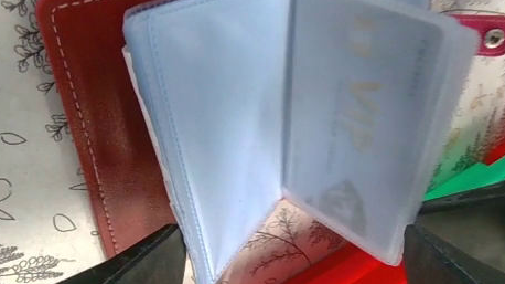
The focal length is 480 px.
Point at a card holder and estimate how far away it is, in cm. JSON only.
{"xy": [279, 50], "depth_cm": 16.2}
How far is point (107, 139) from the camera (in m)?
0.140
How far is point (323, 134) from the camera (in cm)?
17.3
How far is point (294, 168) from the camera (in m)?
0.191
